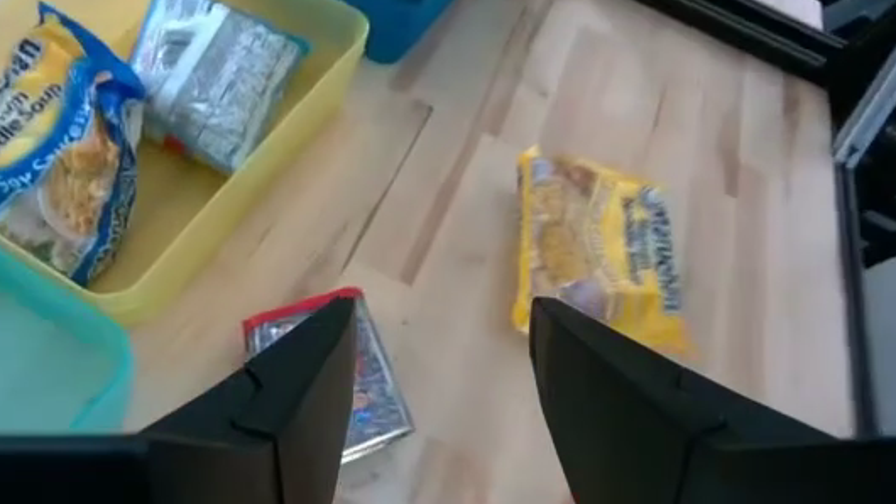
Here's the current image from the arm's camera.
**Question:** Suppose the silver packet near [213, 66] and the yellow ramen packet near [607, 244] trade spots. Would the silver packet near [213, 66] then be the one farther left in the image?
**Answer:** no

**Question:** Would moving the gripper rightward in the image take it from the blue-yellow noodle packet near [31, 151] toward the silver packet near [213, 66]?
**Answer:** yes

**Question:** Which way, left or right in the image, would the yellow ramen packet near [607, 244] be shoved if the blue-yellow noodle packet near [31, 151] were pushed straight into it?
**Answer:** right

